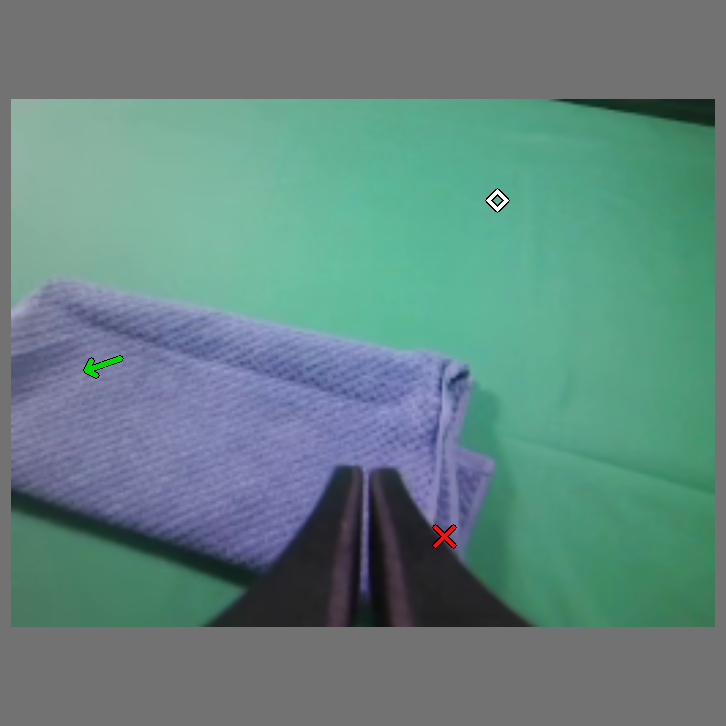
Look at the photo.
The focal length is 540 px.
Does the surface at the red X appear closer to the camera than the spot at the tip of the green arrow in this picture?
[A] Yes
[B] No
[A] Yes
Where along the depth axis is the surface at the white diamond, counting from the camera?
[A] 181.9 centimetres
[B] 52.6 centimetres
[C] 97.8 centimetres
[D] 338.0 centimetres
[B] 52.6 centimetres
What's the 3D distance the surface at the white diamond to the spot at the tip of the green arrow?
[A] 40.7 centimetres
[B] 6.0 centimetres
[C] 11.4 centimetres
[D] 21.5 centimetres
[A] 40.7 centimetres
